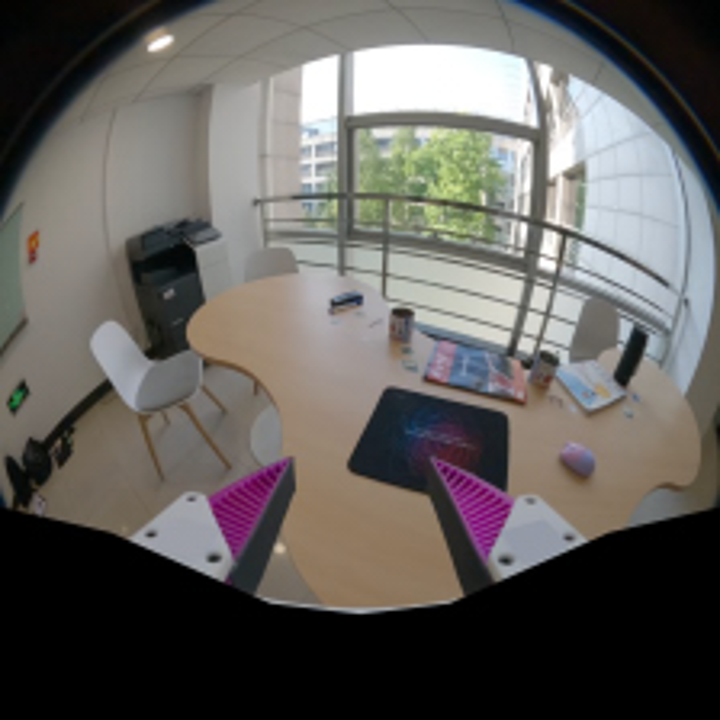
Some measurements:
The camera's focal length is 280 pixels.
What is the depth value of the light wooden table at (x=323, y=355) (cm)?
78.0cm
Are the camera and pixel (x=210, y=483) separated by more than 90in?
no
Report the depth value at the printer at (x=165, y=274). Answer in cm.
156.5cm
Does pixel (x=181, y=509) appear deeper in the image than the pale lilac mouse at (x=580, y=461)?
no
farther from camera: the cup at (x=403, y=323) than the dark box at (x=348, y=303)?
no
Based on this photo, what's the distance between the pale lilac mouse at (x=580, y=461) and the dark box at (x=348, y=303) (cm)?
91.3cm
